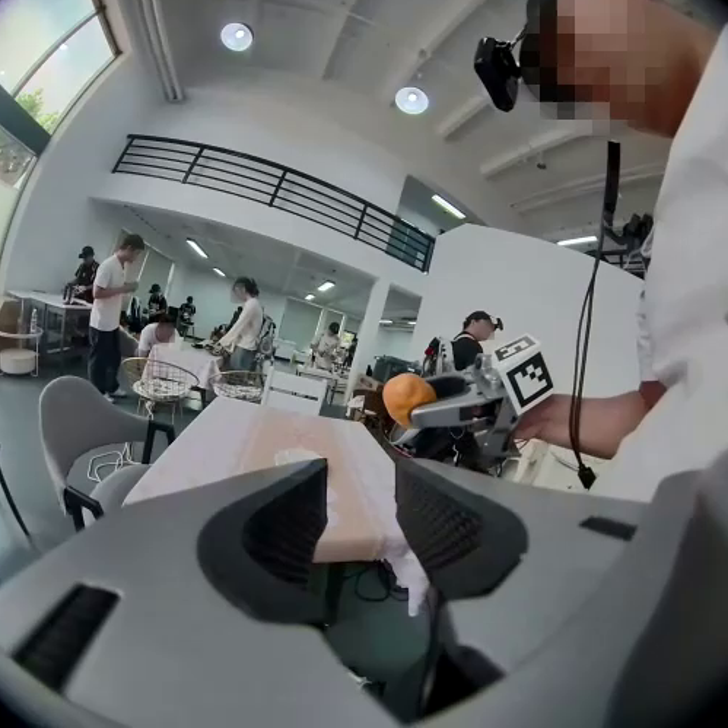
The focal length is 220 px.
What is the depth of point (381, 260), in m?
3.67
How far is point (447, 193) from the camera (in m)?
4.14
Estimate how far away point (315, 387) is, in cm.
134.2
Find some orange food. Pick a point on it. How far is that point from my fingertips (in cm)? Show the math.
Where the fingertips would meet: pixel (381, 455), depth ≈ 11.0 cm
Orange food: pixel (406, 391), depth ≈ 28.0 cm
Ahead = object depth − fingertip depth = 28.0 − 11.0 = 17.0 cm
Right of the fingertips ≈ 4.4 cm
Down from the fingertips ≈ -0.5 cm
Distance = √(ahead² + right² + down²) = √(17.0² + 4.4² + (-0.5)²) = 17.6 cm
